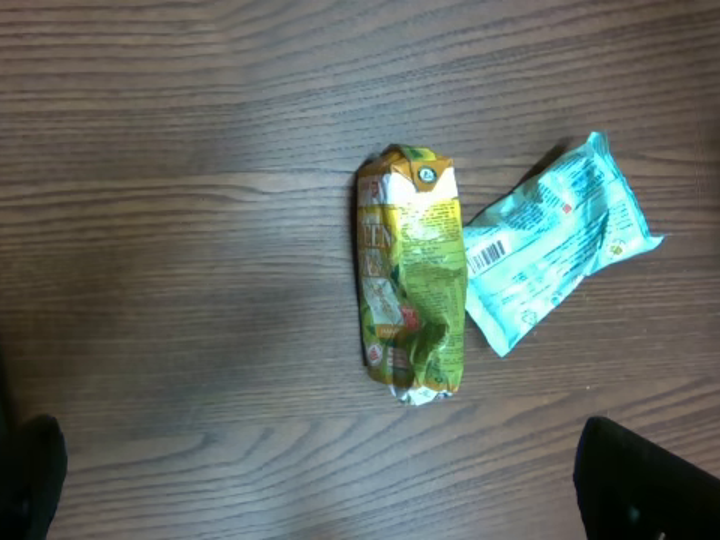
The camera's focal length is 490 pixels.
The teal packet at pixel column 566, row 227: nearer than 400 millimetres to the end effector's fingertips? Yes or no?
Answer: yes
What's the distance from my viewpoint to the barcode at pixel column 492, row 254? Roughly is fine.
Answer: 294 millimetres
What is the lateral distance, with direction, from the gripper tips to the barcode at pixel column 492, row 254? Roughly is fine.
Answer: 109 millimetres right
